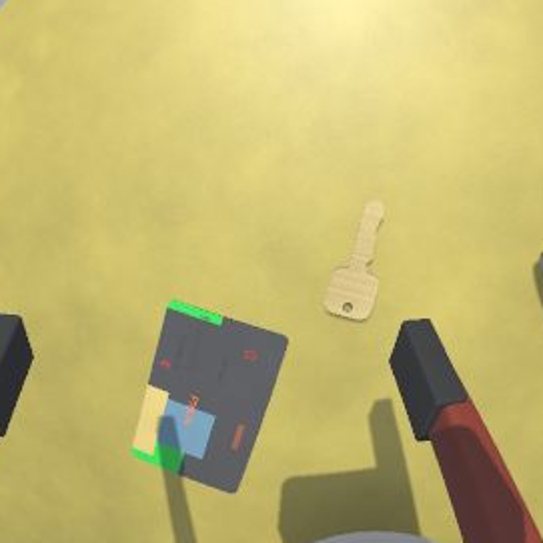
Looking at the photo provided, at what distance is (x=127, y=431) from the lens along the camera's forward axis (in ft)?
0.73

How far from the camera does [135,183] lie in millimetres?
201

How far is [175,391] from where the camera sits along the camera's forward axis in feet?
0.70

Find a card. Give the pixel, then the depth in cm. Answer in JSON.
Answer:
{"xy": [207, 395], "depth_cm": 21.0}

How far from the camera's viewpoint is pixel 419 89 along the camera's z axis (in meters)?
0.18

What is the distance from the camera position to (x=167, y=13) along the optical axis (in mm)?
186

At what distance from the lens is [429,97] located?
17.6 cm

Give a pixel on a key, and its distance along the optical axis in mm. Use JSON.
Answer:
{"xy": [355, 275], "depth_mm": 189}
